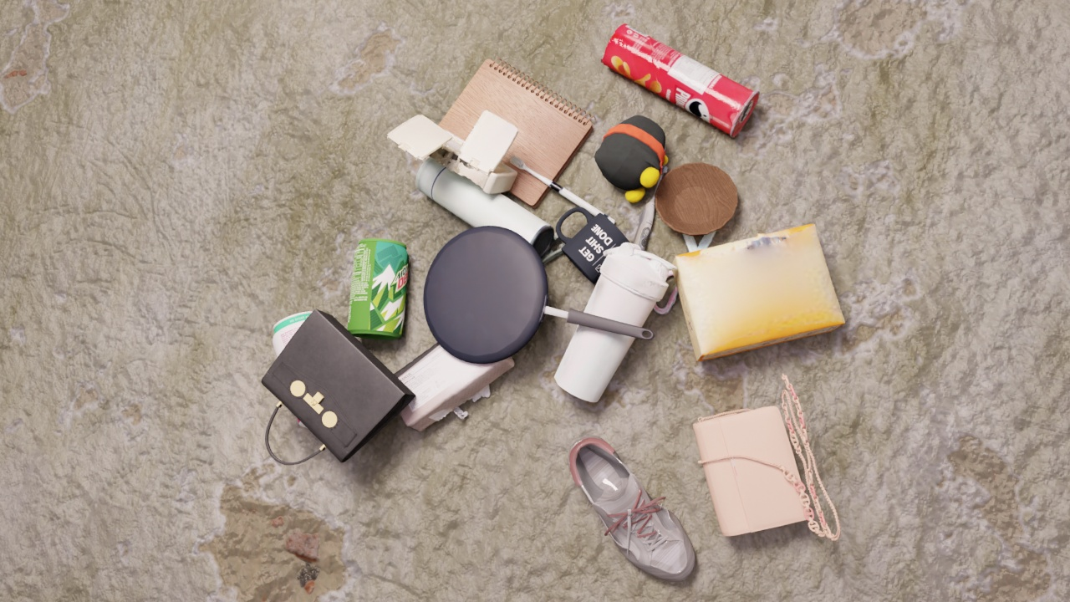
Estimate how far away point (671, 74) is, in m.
1.099
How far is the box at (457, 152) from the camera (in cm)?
108.7
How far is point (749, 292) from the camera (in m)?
1.004
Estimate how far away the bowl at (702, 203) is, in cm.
111.3
